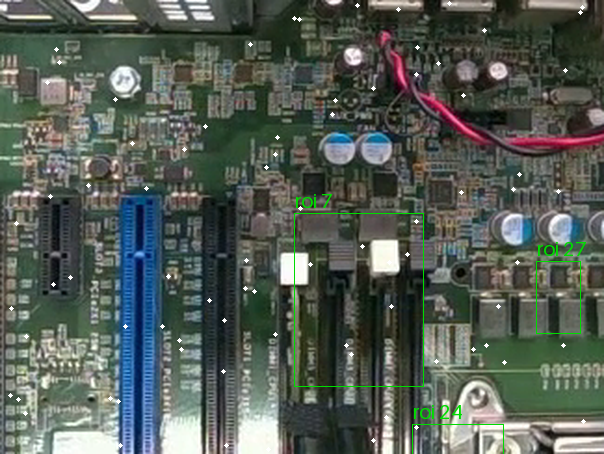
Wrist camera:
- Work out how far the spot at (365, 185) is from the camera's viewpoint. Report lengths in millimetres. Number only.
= 194
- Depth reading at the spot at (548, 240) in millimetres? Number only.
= 193
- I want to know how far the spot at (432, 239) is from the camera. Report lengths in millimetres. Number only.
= 196
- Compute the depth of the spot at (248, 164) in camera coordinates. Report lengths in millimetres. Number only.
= 192
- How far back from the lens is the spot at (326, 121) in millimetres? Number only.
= 192
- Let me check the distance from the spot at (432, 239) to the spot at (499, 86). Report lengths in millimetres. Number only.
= 44
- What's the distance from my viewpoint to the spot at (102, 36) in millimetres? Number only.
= 188
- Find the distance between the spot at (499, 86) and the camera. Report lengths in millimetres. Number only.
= 191
